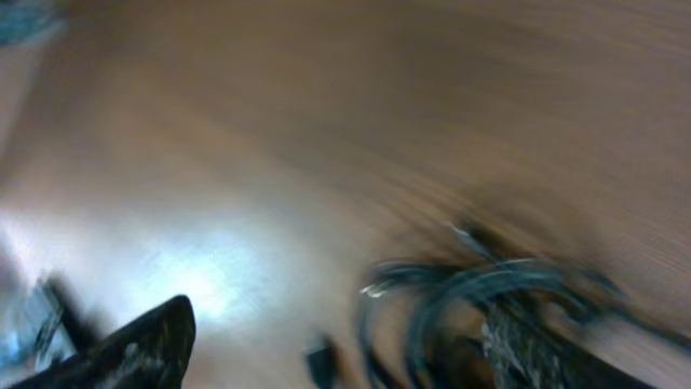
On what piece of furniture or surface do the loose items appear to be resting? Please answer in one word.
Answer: Table
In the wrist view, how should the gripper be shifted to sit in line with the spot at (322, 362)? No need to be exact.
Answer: Left: 1 inch, down: 7 inches.
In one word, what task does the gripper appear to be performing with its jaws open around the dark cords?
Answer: Grasping
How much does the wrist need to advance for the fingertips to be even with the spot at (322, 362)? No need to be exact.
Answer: 5 inches.
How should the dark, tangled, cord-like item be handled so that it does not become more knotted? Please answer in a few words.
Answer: Lift gently and untangle slowly
